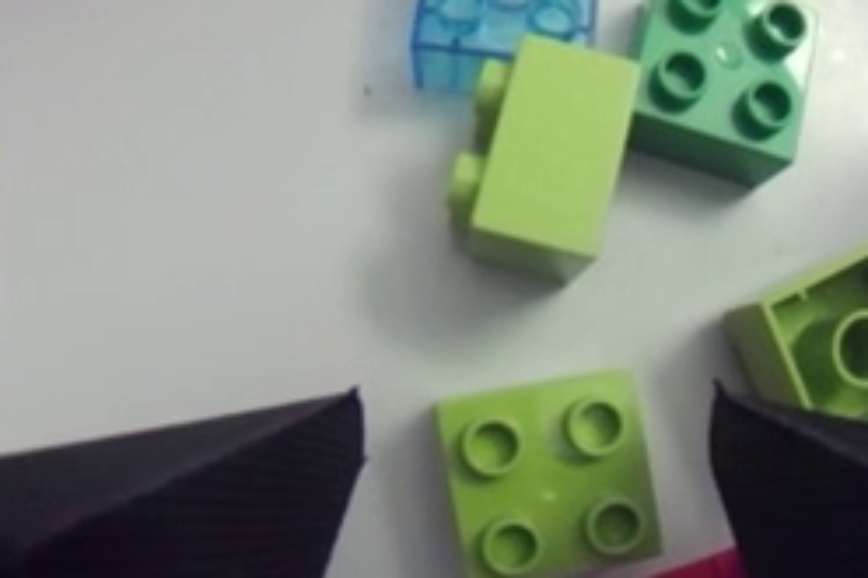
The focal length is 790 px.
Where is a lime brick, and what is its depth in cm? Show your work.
Pixel: (551, 485)
Opposite edges: (451, 498), (650, 460)
Span in the image = sqrt((650 - 451)^2 + (498 - 460)^2) = 203 px
Real span: about 3.2 cm
Distance from the camera = focal length * real span / span in the image = 790 * 3.2 / 203 = 12.5 cm
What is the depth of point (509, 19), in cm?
13.5
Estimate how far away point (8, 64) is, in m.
0.143
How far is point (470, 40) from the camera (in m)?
0.133
